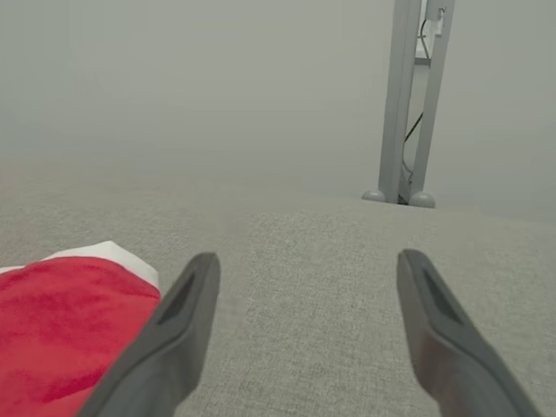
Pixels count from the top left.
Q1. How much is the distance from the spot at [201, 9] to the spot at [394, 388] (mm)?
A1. 583 millimeters.

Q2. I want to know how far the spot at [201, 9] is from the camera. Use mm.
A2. 628 millimeters.

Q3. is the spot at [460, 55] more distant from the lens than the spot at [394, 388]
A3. Yep.

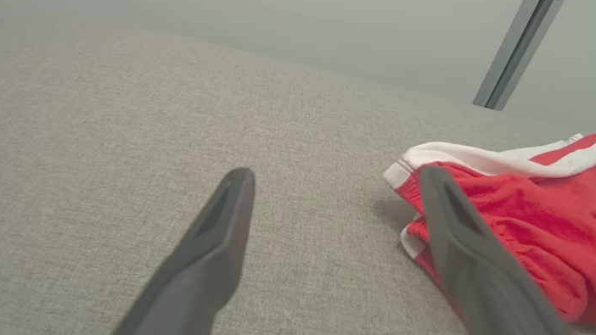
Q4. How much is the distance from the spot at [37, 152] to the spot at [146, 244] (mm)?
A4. 99 millimeters.

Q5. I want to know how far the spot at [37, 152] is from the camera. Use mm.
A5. 262 millimeters.

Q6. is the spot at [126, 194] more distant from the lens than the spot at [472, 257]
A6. Yep.

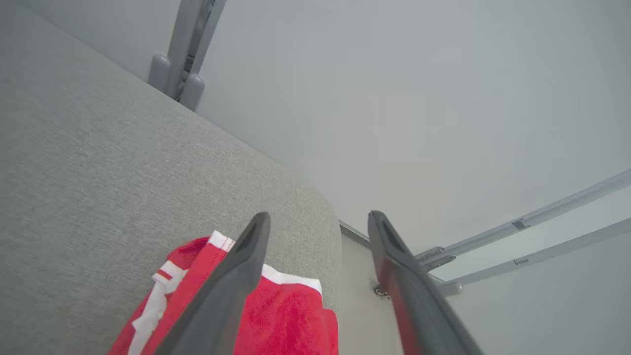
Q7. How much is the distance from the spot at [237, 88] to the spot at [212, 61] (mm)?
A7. 79 millimeters.

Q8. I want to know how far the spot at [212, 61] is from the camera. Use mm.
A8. 559 millimeters.

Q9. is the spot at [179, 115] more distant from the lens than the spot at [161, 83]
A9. Nope.

